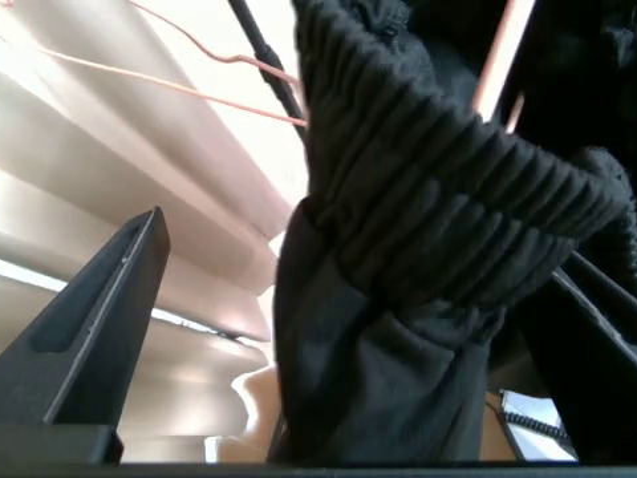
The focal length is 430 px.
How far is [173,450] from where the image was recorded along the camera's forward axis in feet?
2.907

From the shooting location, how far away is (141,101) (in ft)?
2.386

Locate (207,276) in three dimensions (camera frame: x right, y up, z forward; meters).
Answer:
(-0.269, -0.092, 1.041)

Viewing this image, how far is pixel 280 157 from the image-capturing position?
1289 mm

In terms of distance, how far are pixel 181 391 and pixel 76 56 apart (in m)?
0.730

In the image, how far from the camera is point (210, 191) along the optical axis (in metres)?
1.021

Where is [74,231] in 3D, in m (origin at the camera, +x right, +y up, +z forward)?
(-0.363, 0.011, 0.629)

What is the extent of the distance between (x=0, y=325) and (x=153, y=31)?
472 millimetres

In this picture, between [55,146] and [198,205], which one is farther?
[198,205]

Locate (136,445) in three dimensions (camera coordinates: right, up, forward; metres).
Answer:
(-0.337, -0.381, 0.781)

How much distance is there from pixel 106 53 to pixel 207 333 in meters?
0.590

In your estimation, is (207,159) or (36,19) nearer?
(36,19)

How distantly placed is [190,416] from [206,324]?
232 mm

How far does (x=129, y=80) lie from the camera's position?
681 millimetres

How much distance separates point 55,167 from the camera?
0.594m

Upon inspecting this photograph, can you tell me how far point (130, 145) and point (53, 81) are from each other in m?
0.169

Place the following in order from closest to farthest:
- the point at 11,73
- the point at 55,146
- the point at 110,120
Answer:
1. the point at 11,73
2. the point at 55,146
3. the point at 110,120

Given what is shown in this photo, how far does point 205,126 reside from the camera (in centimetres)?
85.3

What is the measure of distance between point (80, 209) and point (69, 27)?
26.5 cm

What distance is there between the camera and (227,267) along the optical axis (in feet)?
3.625

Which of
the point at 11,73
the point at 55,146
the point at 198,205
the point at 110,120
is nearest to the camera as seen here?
the point at 11,73

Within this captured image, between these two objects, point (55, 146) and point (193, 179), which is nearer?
point (55, 146)

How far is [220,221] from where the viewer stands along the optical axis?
0.987 metres
